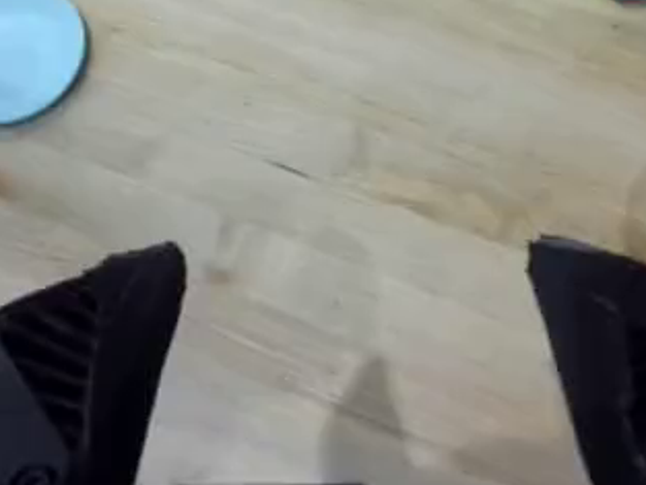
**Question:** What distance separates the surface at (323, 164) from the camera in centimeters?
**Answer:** Approximately 51.1 cm.

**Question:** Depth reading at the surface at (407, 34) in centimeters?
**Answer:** Approximately 52.9 cm.

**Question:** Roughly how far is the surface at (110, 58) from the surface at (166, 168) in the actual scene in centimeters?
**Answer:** Approximately 9.9 cm.

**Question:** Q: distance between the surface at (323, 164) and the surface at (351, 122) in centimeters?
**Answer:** Approximately 3.6 cm.

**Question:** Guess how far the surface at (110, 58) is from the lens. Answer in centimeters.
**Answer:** Approximately 55.1 cm.

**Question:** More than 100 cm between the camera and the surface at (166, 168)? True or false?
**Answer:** False.

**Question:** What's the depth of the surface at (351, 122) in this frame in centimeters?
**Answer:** Approximately 51.6 cm.

